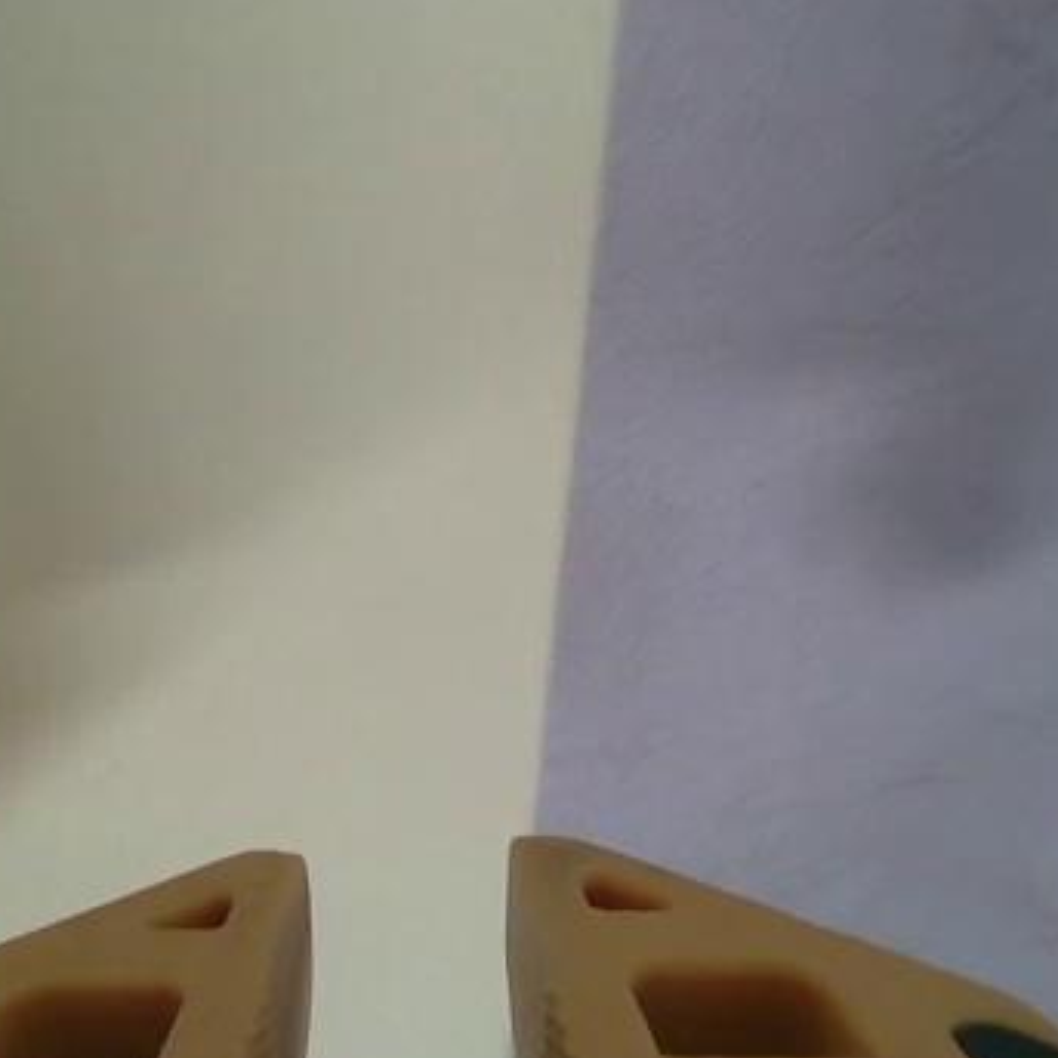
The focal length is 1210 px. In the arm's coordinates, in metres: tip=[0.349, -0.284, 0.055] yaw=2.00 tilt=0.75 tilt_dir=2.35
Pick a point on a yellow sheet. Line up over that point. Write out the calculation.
Yellow sheet: pixel (143, 69)
Going straight down, the gripper lands at: (157, 735)
Error right in the picture ≈ 0.000 m
Error up in the picture ≈ 0.064 m
Picture right, in the arm's axes = (cos(yaw), sin(yaw)) = (cos(2.00), sin(2.00)) = (-0.416, 0.909)
Picture up, in the arm's axes = (-sin(yaw), cos(yaw)) = (-0.909, -0.416)
Move = error right × picture right + error up × picture up = 0.000 × (-0.416, 0.909) + 0.064 × (-0.909, -0.416) = (-0.058, -0.027) m
Target = tip + move = (0.349, -0.284) + (-0.058, -0.027) = (0.291, -0.311) m
Length of the move = √((-0.058)² + (-0.027)²) = 0.064 m
Lined up already (within 0.02 m)? 0.064 ≥ 0.02, so no
